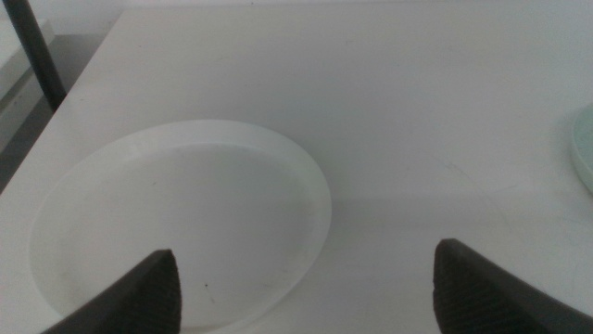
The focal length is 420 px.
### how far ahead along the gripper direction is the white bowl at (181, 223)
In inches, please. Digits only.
5.9

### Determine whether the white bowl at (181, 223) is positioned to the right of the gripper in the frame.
No

